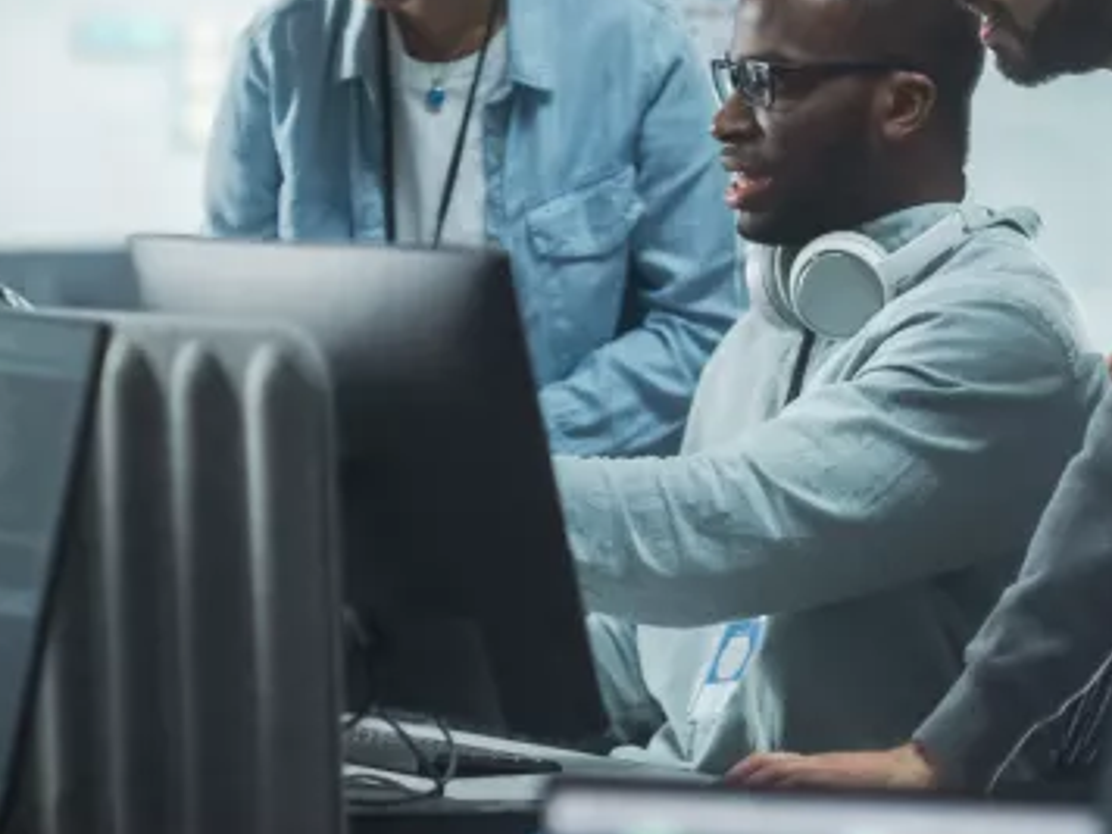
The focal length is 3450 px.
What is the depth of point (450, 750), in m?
2.66
